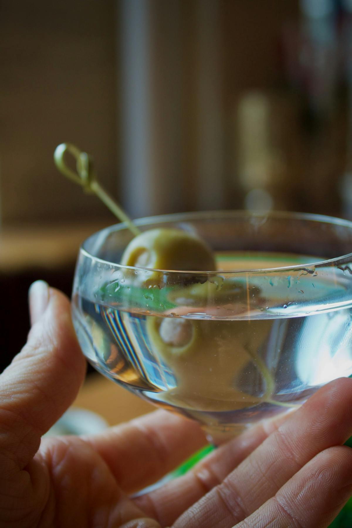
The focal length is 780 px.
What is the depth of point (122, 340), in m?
0.179
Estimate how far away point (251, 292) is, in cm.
16.7
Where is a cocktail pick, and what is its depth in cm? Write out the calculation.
Pixel: (89, 180)
Edge pixels: (58, 145), (139, 234)
Span in pixels = √((139 - 58)² + (234 - 145)²) = 120 px
Real span ≈ 3.3 cm
Depth = focal length · real span / span in pixels = 780 · 3.3 / 120 = 21.4 cm
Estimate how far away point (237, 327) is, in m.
0.169
